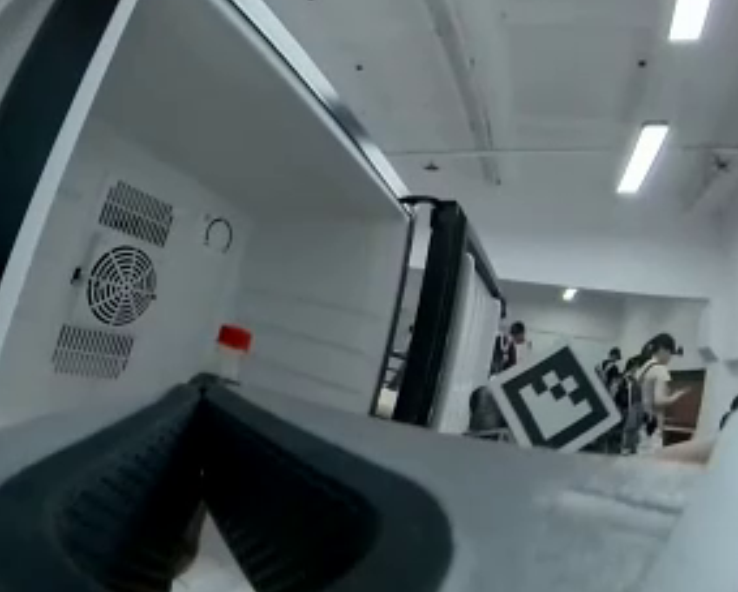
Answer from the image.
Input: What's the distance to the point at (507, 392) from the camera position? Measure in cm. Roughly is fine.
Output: 26 cm
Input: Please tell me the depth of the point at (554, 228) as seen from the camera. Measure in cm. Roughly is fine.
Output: 604 cm
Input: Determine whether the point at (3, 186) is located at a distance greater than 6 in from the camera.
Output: No
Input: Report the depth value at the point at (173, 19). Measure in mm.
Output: 151 mm
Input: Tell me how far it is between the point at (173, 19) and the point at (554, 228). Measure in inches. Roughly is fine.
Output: 259 in
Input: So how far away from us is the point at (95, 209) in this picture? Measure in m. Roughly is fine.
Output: 0.30 m
